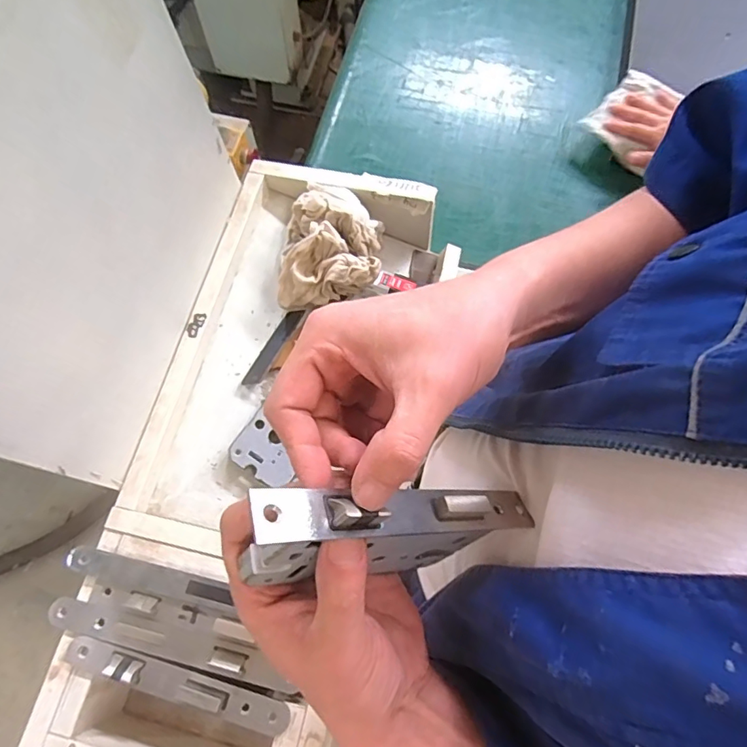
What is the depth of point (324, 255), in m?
0.49
